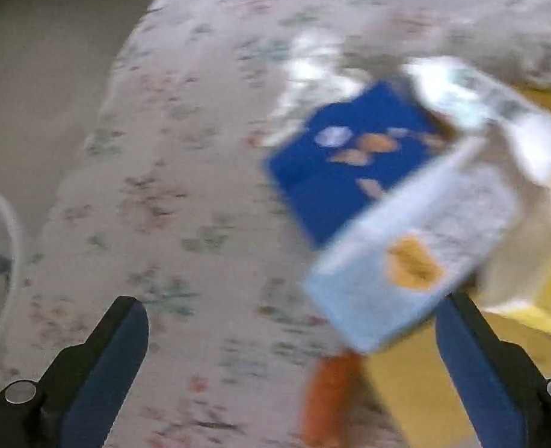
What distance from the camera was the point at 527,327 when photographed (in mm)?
157

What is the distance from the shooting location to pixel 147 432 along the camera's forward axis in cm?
20.6

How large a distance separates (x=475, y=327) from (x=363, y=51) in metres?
0.216

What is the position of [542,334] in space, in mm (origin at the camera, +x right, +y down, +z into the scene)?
(123, 57, 154)

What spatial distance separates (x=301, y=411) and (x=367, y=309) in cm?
7.5

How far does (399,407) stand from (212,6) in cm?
31.2

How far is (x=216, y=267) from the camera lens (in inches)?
9.37

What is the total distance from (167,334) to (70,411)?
165 mm

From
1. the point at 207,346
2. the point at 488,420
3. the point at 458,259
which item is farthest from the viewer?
the point at 207,346

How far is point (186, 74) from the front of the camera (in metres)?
0.285

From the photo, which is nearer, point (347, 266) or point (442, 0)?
point (347, 266)

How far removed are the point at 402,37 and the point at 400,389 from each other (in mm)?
221

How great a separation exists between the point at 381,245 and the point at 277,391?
0.323ft

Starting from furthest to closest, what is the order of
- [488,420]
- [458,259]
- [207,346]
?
[207,346], [458,259], [488,420]

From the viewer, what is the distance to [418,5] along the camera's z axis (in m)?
0.250

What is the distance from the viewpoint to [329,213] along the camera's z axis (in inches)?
7.56

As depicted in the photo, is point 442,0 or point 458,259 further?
point 442,0

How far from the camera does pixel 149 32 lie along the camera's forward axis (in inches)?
11.64

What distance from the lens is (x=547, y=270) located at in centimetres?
13.9

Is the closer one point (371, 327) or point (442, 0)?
point (371, 327)

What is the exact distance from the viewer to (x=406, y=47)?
24.1 centimetres

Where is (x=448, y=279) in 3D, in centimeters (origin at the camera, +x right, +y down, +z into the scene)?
(7.3, 2.5, 15.9)

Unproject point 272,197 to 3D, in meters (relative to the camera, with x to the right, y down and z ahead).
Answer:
(-0.002, -0.016, 0.247)
